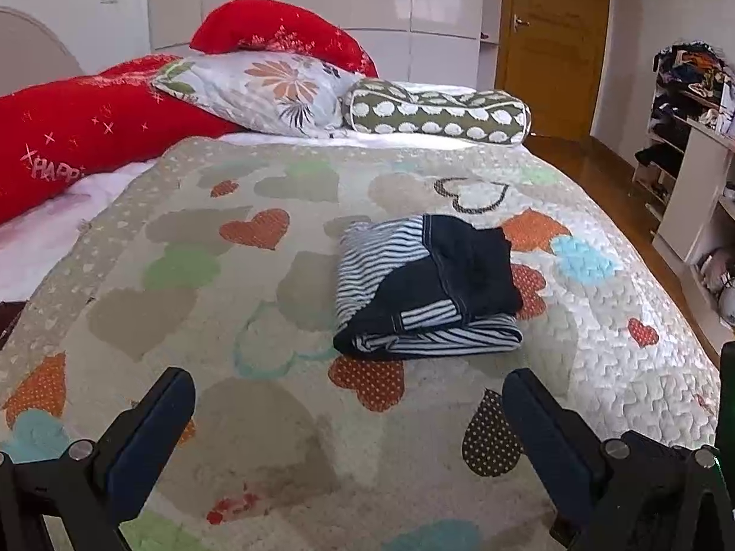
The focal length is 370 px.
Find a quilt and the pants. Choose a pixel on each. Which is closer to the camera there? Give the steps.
Quilt: pixel (294, 459), depth ~ 21.5 cm
Pants: pixel (427, 287), depth ~ 28.4 cm
Compare the depths: 21.5 < 28.4
Closer to the camera: quilt
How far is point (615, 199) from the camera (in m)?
1.797
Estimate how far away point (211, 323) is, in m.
0.314
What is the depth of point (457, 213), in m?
0.476
